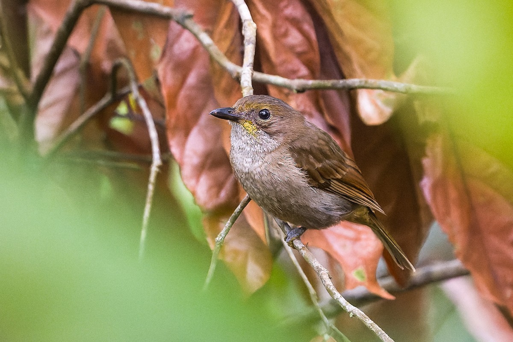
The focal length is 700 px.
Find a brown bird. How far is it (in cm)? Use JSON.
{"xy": [299, 170], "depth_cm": 42.7}
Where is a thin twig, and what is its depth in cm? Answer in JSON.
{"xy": [154, 145], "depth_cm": 48.1}
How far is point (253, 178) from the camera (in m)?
0.423
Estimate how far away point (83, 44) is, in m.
0.556
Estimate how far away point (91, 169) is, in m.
0.540
